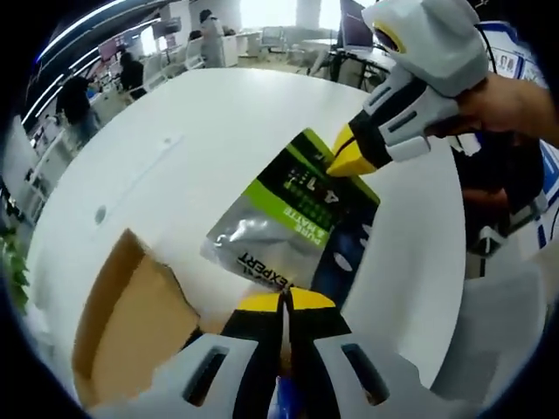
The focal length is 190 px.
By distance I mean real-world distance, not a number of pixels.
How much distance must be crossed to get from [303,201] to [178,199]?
189 mm

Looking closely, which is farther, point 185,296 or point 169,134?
point 169,134

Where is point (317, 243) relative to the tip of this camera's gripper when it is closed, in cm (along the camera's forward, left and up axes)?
(2.7, -2.8, 2.1)

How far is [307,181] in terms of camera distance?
0.16m

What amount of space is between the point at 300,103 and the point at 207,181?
289 millimetres

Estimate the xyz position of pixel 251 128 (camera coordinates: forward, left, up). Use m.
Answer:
(0.324, 0.066, 0.151)

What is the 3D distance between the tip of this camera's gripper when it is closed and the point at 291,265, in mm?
15

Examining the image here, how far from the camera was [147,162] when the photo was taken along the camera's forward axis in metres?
0.28

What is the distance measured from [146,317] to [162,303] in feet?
0.10

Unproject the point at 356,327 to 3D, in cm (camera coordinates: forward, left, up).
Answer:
(15.5, -7.4, -12.6)

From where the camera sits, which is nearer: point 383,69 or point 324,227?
point 324,227

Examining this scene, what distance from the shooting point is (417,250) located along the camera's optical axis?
20.0 cm

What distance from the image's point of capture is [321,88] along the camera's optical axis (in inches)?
17.70

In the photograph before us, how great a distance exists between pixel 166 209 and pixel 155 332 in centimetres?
16.8

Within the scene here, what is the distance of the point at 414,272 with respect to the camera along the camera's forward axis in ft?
0.60

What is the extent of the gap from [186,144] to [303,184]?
27.3 cm

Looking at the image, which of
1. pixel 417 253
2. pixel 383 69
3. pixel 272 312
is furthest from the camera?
pixel 383 69

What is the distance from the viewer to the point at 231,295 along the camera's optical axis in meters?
0.17

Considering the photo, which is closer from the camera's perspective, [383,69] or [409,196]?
[409,196]

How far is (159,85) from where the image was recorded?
155.7 cm

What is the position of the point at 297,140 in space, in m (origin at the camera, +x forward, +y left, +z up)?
(0.165, -0.010, 0.064)

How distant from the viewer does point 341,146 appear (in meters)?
0.15

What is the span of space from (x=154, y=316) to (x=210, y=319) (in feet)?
0.21

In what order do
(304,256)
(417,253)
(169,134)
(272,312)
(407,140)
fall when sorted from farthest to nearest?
(169,134), (417,253), (304,256), (407,140), (272,312)

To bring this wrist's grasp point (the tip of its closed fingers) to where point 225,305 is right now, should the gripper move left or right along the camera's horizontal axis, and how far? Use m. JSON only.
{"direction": "left", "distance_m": 0.061}

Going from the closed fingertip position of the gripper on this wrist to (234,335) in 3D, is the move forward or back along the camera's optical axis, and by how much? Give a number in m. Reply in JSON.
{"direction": "back", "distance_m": 0.066}

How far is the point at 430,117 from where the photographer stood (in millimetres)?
81
